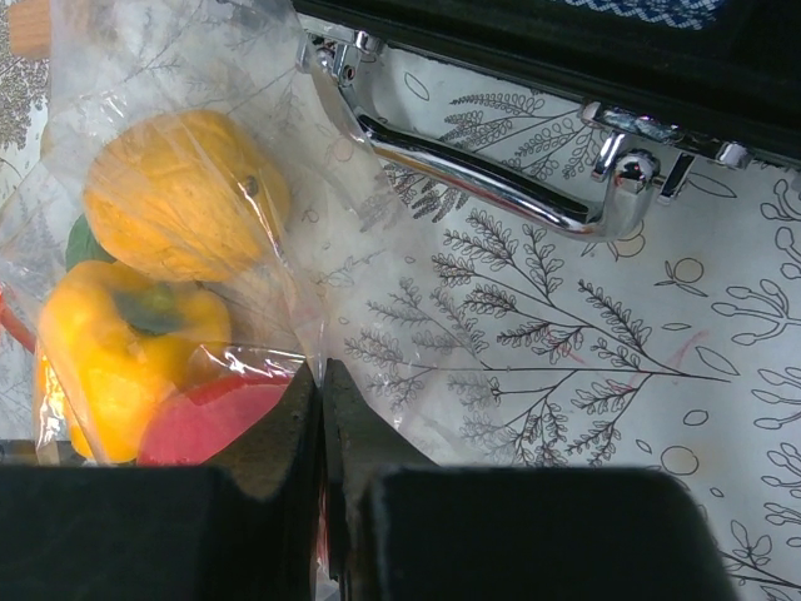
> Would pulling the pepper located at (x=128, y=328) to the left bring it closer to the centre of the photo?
No
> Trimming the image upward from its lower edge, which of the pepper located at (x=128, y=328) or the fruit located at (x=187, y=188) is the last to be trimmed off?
The fruit
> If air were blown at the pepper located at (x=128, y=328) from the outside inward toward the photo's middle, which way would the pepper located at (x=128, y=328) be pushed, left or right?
Right
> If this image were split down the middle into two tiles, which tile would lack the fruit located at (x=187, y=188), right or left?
Right
